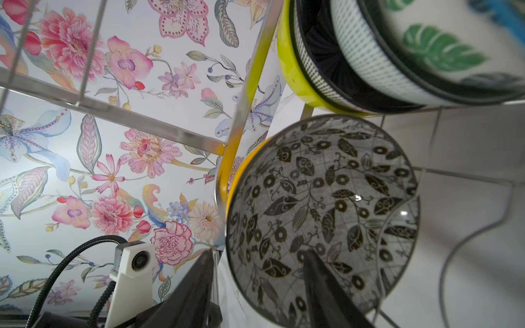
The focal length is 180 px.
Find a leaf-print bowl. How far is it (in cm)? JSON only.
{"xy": [323, 182], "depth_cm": 14.8}
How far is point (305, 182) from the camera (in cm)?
14.7
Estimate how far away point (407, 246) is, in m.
0.114
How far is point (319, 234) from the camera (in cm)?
14.8
